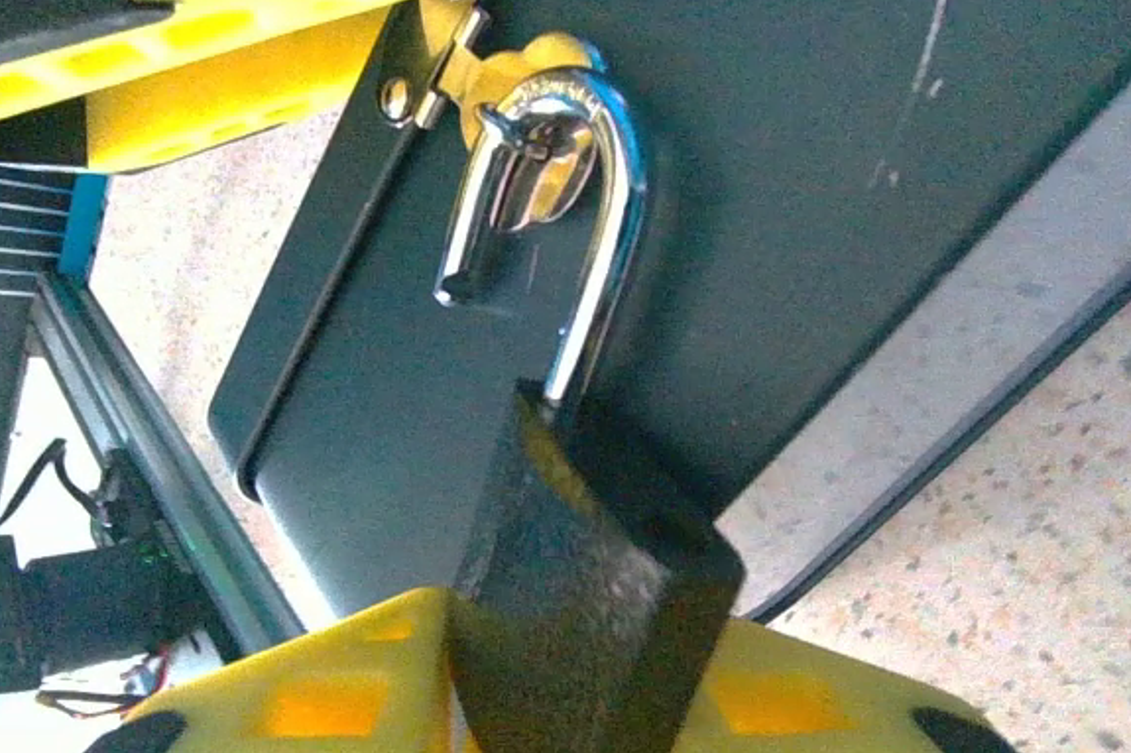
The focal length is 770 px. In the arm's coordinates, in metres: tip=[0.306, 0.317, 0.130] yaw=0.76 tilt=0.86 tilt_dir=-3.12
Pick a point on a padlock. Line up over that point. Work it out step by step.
Padlock: pixel (579, 582)
Spot straight below the gripper: (870, 516)
Gap right in the picture ~ 0.024 m, after correcting for the viewing angle (in raw pixels, the point is left of the landing spot)
Gap up in the picture ~ 0.013 m, after correcting for the viewing angle (in raw pixels, the point is below the landing spot)
Picture right, in the arm's axes = (cos(yaw), sin(yaw)) = (cos(0.76), sin(0.76)) = (0.725, 0.689)
Picture up, in the arm's axes = (-sin(yaw), cos(yaw)) = (-0.689, 0.725)
Move = gap right * picture right + gap up * picture up = 0.024 * (0.725, 0.689) + 0.013 * (-0.689, 0.725) = (0.008, 0.026) m
Goal = tip + move = (0.306, 0.317) + (0.008, 0.026) = (0.314, 0.343) m
Distance to move = sqrt(0.008**2 + 0.026**2) = 0.027 m
Lined up already (within 0.02 m)? 0.027 >= 0.02, so no
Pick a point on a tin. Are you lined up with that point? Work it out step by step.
Tin: pixel (785, 162)
Spot straight below the gripper: (870, 516)
Gap right in the picture ~ 0.036 m, after correcting for the viewing angle (in raw pixels, the point is left of the landing spot)
Gap up in the picture ~ 0.048 m
Picture right, in the arm's axes = (cos(yaw), sin(yaw)) = (cos(0.76), sin(0.76)) = (0.725, 0.689)
Picture up, in the arm's axes = (-sin(yaw), cos(yaw)) = (-0.689, 0.725)
Move = gap right * picture right + gap up * picture up = 0.036 * (0.725, 0.689) + 0.048 * (-0.689, 0.725) = (-0.007, 0.060) m
Goal = tip + move = (0.306, 0.317) + (-0.007, 0.060) = (0.299, 0.377) m
Distance to move = sqrt((-0.007)**2 + 0.060**2) = 0.060 m
Lined up (within 0.02 m)? 0.060 >= 0.02, so no
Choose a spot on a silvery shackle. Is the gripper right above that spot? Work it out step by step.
Silvery shackle: pixel (612, 238)
Spot straight below the gripper: (870, 516)
Gap right in the picture ~ 0.020 m, after correcting for the viewing angle (in raw pixels, the point is left of the landing spot)
Gap up in the picture ~ 0.043 m
Picture right, in the arm's axes = (cos(yaw), sin(yaw)) = (cos(0.76), sin(0.76)) = (0.725, 0.689)
Picture up, in the arm's axes = (-sin(yaw), cos(yaw)) = (-0.689, 0.725)
Move = gap right * picture right + gap up * picture up = 0.020 * (0.725, 0.689) + 0.043 * (-0.689, 0.725) = (-0.015, 0.045) m
Goal = tip + move = (0.306, 0.317) + (-0.015, 0.045) = (0.291, 0.362) m
Distance to move = sqrt((-0.015)**2 + 0.045**2) = 0.047 m
Lined up (within 0.02 m)? 0.047 >= 0.02, so no
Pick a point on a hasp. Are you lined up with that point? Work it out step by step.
Hasp: pixel (435, 42)
Spot straight below the gripper: (870, 516)
Gap right in the picture ~ -0.006 m
Gap up in the picture ~ 0.071 m
Picture right, in the arm's axes = (cos(yaw), sin(yaw)) = (cos(0.76), sin(0.76)) = (0.725, 0.689)
Picture up, in the arm's axes = (-sin(yaw), cos(yaw)) = (-0.689, 0.725)
Move = gap right * picture right + gap up * picture up = -0.006 * (0.725, 0.689) + 0.071 * (-0.689, 0.725) = (-0.053, 0.047) m
Goal = tip + move = (0.306, 0.317) + (-0.053, 0.047) = (0.253, 0.364) m
Distance to move = sqrt((-0.053)**2 + 0.047**2) = 0.071 m
Lined up (within 0.02 m)? 0.071 >= 0.02, so no
